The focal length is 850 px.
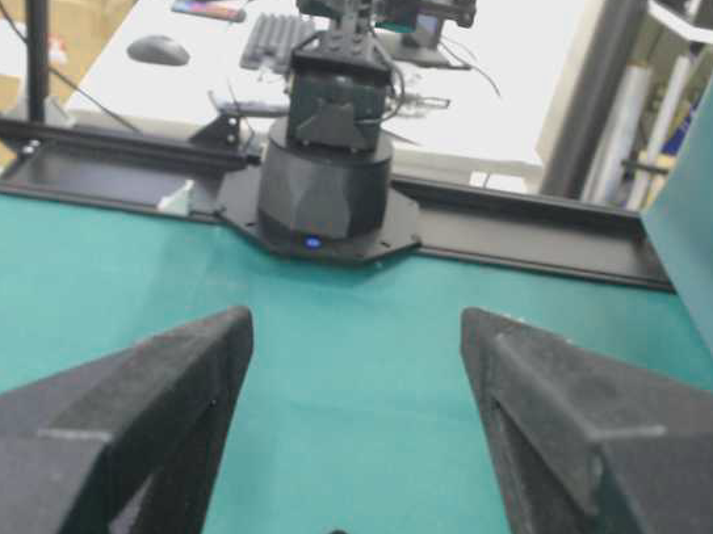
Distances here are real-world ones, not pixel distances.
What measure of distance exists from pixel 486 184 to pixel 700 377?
65.9 cm

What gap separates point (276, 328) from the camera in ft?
2.32

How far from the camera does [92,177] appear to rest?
917 mm

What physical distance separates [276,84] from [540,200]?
2.101 feet

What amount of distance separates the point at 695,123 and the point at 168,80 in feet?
2.83

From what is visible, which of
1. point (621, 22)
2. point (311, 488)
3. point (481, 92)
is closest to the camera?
point (311, 488)

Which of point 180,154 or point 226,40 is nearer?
point 180,154

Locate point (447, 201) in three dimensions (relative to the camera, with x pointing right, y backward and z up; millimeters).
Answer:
(108, -1020, 78)

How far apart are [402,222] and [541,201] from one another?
0.24 metres

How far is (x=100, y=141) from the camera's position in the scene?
99.4cm

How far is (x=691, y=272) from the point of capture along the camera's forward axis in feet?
2.91

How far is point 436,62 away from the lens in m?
1.77

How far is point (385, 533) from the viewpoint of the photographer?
521 millimetres

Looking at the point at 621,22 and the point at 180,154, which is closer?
the point at 180,154

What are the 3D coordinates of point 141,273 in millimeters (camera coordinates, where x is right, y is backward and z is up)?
(-188, -750, -6)

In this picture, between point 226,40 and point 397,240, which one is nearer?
point 397,240

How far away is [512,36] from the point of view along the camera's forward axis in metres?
3.33

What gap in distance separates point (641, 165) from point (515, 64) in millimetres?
631

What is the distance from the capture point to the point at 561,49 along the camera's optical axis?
3414 mm

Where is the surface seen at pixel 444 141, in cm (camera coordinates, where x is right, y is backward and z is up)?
(14.2, -137.8, 20.3)

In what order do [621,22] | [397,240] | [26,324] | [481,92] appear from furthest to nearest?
[621,22] > [481,92] > [397,240] > [26,324]

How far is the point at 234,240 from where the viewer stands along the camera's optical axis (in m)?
0.83

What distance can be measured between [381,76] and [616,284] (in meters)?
0.33
